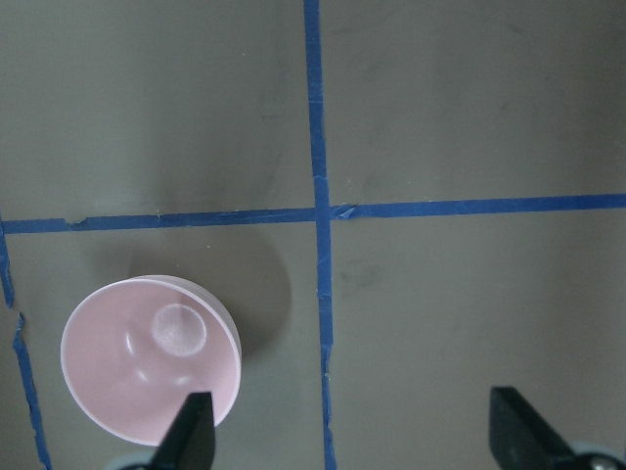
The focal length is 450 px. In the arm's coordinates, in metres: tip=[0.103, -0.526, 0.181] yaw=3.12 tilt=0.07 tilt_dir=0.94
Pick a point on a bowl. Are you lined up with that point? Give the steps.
Bowl: at (151, 340)
Spot straight below the gripper: (342, 280)
Gap right in the picture ≈ -0.147 m
Gap up in the picture ≈ -0.047 m
Picture right, in the arm's axes = (cos(yaw), sin(yaw)) = (cos(3.12), sin(3.12)) = (-1.000, 0.022)
Picture up, in the arm's axes = (-sin(yaw), cos(yaw)) = (-0.022, -1.000)
Move = gap right · picture right + gap up · picture up = -0.147 · (-1.000, 0.022) + (-0.047) · (-0.022, -1.000) = (0.148, 0.044) m
Goal = tip + move = (0.103, -0.526) + (0.148, 0.044) = (0.251, -0.482) m
Length of the move = √(0.148² + 0.044²) = 0.154 m
Lined up (within 0.02 m)? 0.154 ≥ 0.02, so no
